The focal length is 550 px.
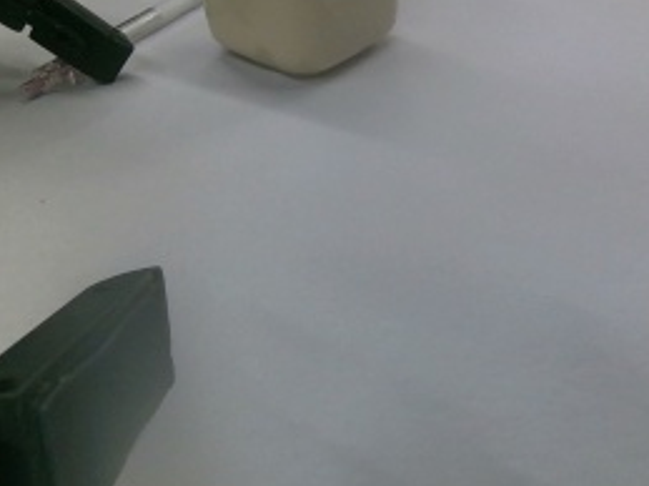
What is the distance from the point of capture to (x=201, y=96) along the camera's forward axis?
10.38 inches

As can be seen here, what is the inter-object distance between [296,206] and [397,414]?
89mm

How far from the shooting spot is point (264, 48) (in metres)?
0.265

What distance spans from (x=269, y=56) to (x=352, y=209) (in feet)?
0.364

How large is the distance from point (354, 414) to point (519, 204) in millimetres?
102

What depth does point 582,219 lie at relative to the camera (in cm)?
18.5

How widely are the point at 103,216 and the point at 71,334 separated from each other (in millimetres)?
141

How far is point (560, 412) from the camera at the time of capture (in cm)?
13.3

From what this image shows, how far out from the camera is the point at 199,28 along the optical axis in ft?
1.060

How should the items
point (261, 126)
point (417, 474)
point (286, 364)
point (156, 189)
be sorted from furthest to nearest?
point (261, 126) → point (156, 189) → point (286, 364) → point (417, 474)

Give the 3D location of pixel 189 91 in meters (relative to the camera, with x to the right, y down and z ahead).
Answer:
(-0.064, -0.073, 0.268)

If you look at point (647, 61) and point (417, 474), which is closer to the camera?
point (417, 474)

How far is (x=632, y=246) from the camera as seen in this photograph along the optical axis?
173 millimetres

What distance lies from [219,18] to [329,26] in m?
0.060

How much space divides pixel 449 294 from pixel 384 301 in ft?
0.066

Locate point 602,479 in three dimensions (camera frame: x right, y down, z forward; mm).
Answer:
(64, 55, 120)

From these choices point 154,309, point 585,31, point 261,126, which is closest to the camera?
point 154,309

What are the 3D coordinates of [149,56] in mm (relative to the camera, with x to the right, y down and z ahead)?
(-93, -100, 300)

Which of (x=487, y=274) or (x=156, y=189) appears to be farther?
(x=156, y=189)

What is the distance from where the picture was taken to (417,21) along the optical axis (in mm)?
315

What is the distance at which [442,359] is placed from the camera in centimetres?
14.7

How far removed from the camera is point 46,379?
6.2cm

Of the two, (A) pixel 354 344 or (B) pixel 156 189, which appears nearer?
(A) pixel 354 344
